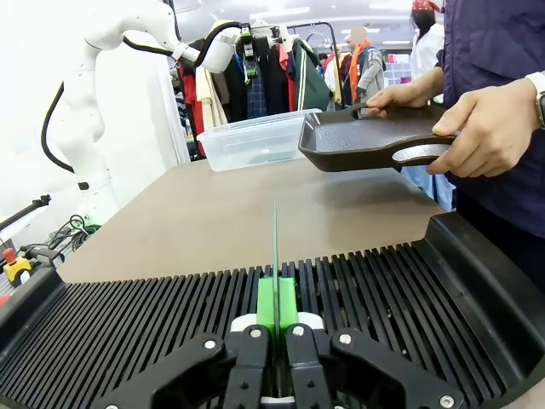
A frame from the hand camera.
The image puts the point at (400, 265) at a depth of 24.9 centimeters.
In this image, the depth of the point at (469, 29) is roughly 33.6 centimeters.
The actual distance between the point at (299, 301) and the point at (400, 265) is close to 9.4 centimeters.
